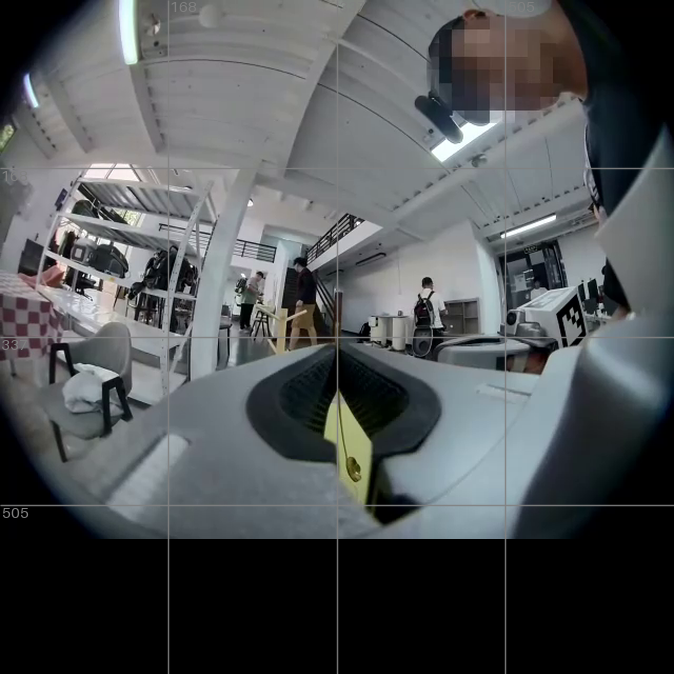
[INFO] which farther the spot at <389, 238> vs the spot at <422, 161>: The spot at <389, 238>.
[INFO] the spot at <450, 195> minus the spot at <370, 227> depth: -1.32m.
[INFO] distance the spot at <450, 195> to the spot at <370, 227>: 1.87m.
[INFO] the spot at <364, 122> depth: 1.46m.
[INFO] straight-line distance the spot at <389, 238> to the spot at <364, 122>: 3.17m.
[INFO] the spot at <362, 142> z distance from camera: 1.74m.
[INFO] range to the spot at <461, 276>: 2.89m.
